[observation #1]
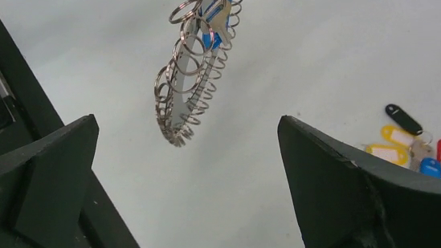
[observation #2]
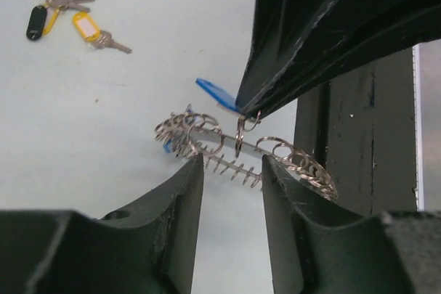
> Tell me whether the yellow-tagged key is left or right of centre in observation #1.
right
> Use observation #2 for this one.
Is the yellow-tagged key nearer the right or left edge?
left
